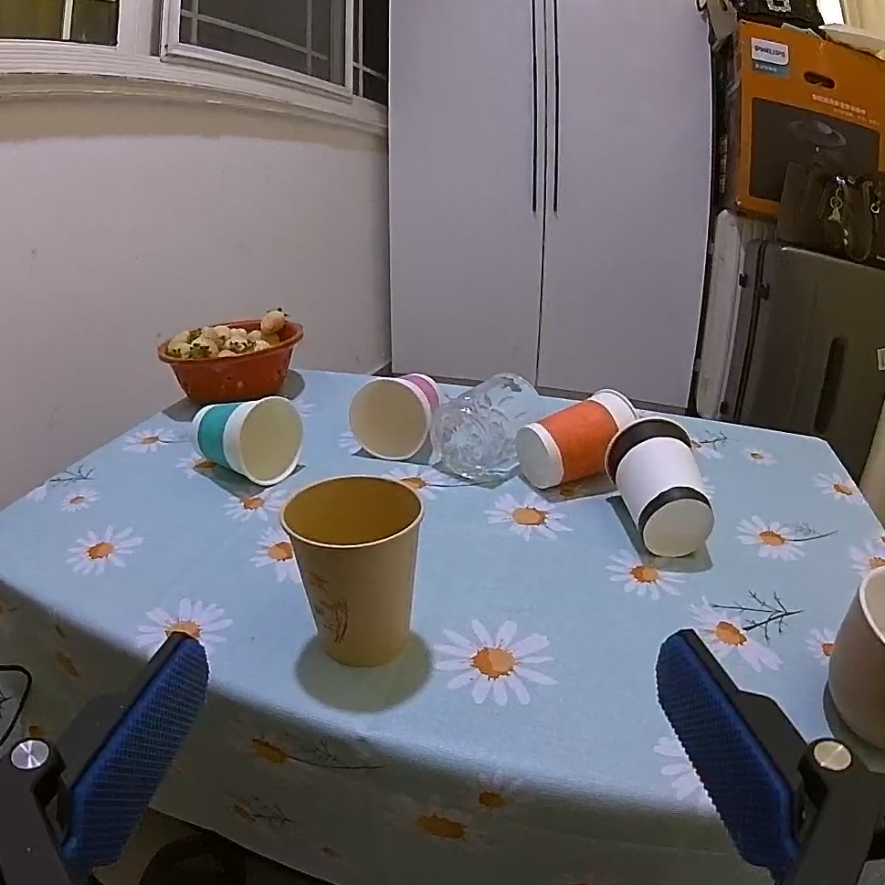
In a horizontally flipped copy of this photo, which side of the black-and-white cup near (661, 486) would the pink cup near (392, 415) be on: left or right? right
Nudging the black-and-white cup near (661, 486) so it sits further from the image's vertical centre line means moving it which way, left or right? right
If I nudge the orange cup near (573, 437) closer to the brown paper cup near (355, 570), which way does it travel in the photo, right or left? left
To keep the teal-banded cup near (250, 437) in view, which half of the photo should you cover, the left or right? right
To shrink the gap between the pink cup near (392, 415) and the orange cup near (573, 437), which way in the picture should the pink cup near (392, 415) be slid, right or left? right
